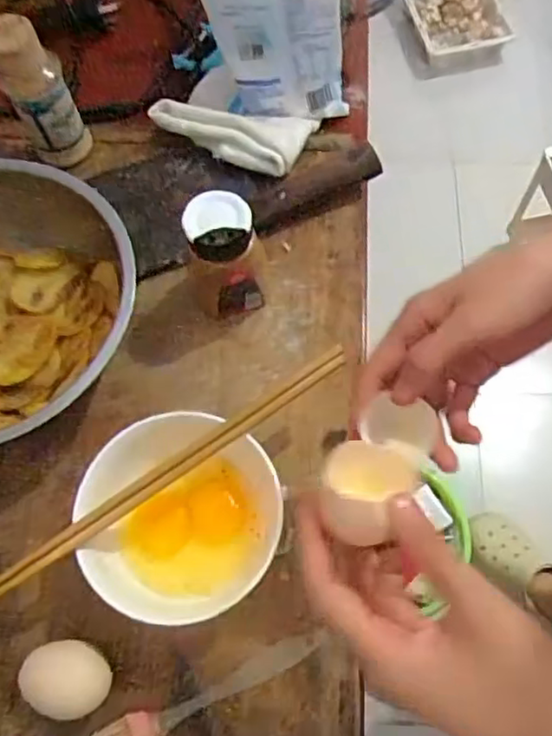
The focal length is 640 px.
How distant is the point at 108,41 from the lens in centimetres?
68.0

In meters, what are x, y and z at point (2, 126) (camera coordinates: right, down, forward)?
(-0.249, -0.221, 0.594)

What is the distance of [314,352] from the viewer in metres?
0.521

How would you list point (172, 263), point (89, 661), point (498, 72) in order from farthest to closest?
point (498, 72)
point (172, 263)
point (89, 661)

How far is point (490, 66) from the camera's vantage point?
1724 millimetres

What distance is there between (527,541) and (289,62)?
0.941 metres

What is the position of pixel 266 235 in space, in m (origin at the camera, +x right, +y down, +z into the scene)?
(-0.008, -0.114, 0.549)

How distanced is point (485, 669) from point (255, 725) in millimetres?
228

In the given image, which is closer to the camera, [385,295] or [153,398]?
[153,398]

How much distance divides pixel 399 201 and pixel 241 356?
1.419 m

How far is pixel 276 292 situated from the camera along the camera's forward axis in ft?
1.757

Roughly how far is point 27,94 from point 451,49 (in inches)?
55.58

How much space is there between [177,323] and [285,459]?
14.1 centimetres

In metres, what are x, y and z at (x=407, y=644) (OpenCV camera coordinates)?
(0.051, 0.107, 0.253)

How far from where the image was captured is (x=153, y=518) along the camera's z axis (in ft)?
1.454

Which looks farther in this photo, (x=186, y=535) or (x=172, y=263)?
(x=172, y=263)

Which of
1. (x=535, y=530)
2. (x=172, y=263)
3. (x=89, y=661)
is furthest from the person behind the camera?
(x=535, y=530)

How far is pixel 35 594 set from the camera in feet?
1.470

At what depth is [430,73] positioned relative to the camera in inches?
65.73

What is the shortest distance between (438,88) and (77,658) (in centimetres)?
169.6

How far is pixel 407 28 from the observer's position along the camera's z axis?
161.5cm

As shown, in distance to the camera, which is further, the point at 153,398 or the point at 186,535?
the point at 153,398

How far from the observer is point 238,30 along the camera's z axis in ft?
1.755
